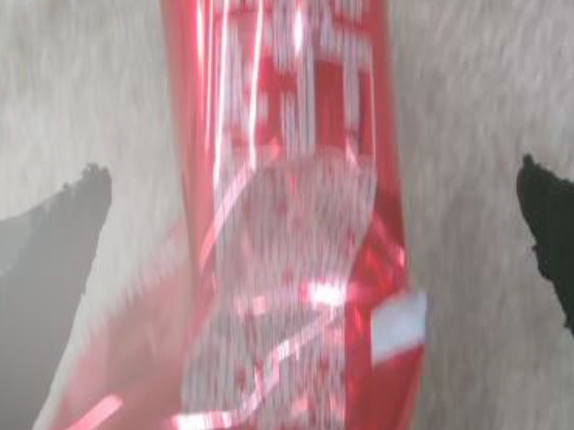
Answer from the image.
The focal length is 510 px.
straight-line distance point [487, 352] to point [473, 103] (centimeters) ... 5.5
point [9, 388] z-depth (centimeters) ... 8.1
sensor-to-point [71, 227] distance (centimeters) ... 10.4
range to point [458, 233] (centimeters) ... 14.5
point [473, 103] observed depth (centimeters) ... 15.1
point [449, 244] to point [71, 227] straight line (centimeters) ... 10.0
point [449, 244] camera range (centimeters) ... 14.4
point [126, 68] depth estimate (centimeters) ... 14.9
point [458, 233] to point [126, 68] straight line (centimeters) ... 10.5
